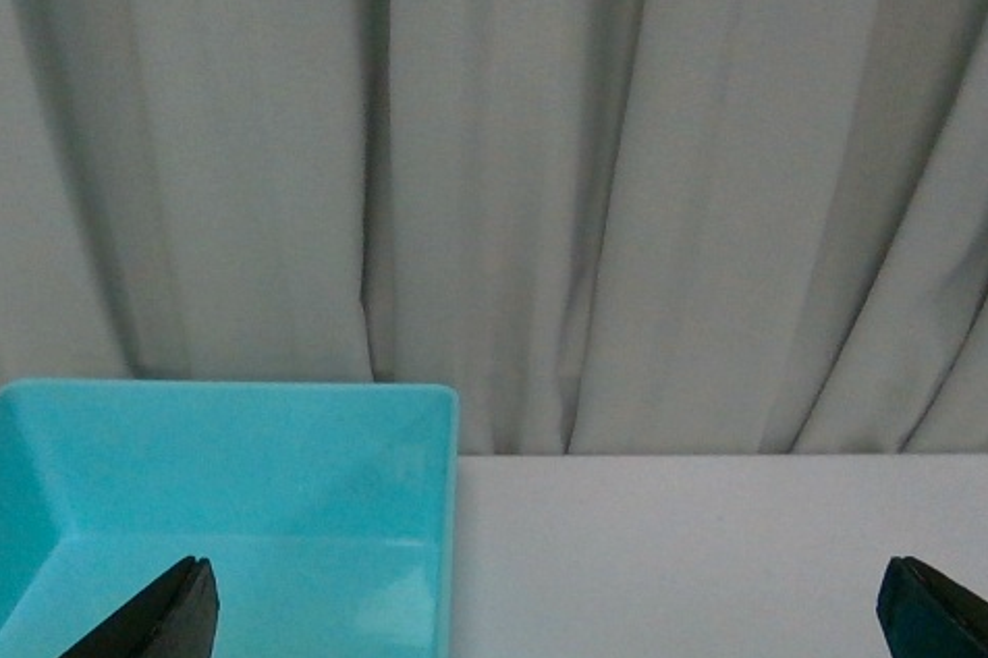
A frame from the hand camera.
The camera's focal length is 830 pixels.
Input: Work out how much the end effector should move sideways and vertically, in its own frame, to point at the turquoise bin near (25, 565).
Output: 24.3 centimetres to the left, then 23.5 centimetres down
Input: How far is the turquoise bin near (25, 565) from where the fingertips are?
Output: ~42.7 centimetres
